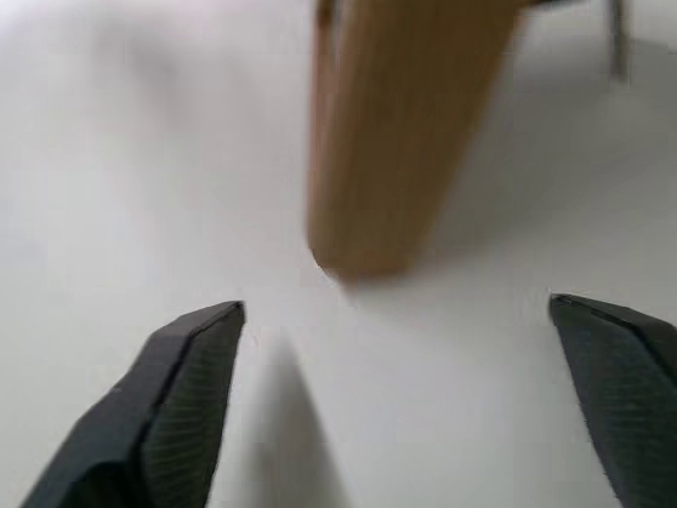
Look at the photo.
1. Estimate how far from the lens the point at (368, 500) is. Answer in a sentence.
The point at (368, 500) sits 91 mm from the camera.
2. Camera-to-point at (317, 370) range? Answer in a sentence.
The photo places the point at (317, 370) at a depth of 111 mm.
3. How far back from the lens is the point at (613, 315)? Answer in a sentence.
In this image, the depth of the point at (613, 315) is roughly 82 mm.
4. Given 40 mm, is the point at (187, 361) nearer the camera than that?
no
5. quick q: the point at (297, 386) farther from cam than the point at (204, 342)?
yes
